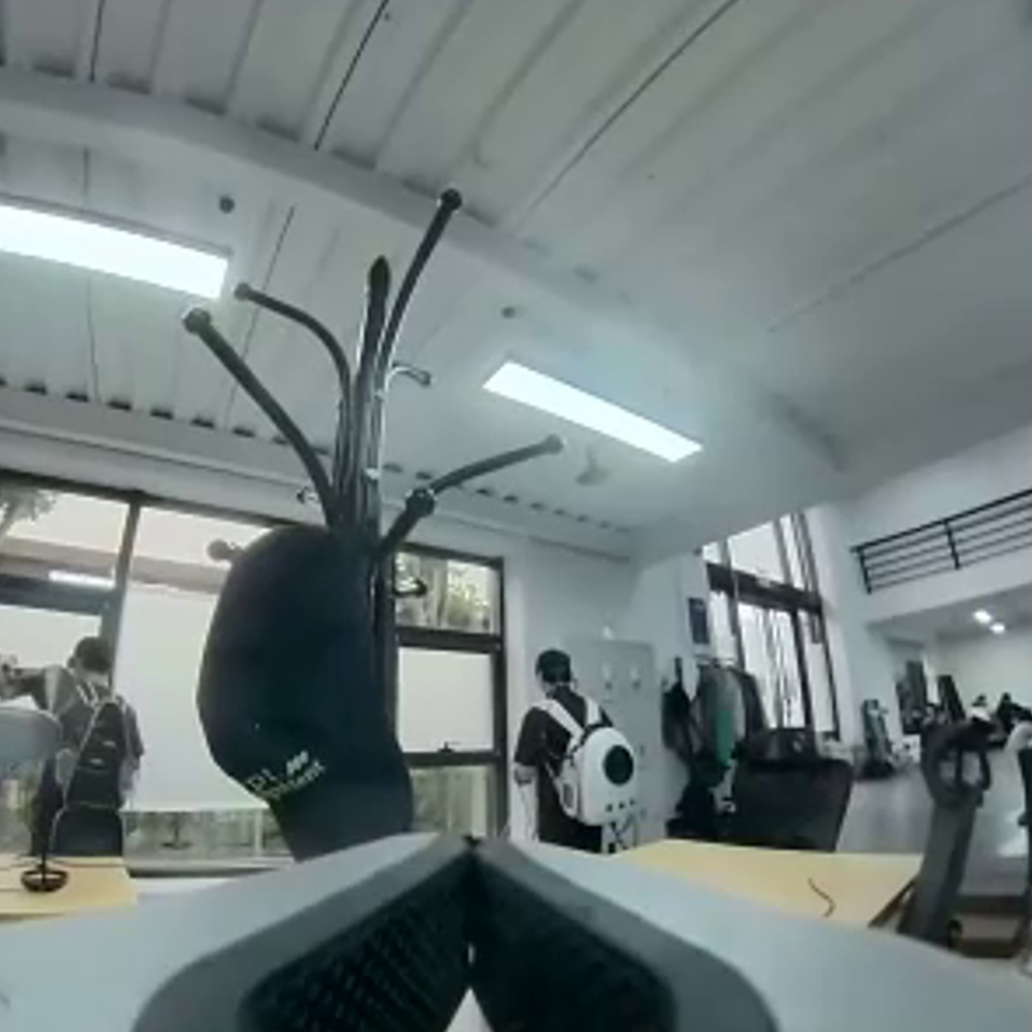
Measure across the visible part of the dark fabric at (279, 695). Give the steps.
True size ~ 13.2 cm
Edge pixels: (199, 712), (377, 675)
Apparent size = sqrt((377 - 199)**2 + (712 - 675)**2) = 182 px
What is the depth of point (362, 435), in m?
0.478
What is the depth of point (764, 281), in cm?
182.3
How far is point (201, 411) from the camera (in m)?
2.681
